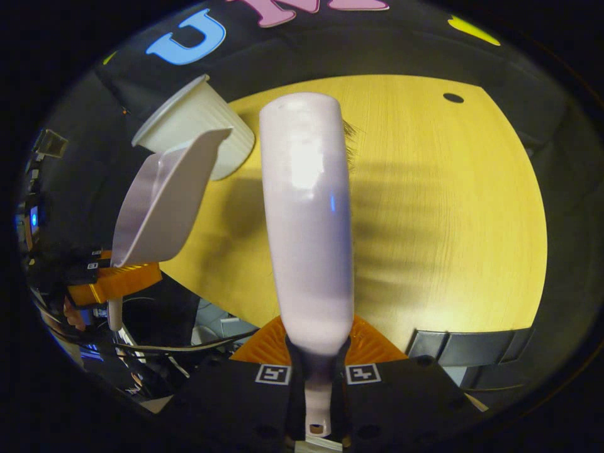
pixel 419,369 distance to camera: 5.4 cm
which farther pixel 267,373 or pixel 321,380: pixel 321,380
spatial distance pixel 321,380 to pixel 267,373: 5.4 cm
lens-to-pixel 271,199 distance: 8.7 cm
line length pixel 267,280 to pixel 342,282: 20.6 cm
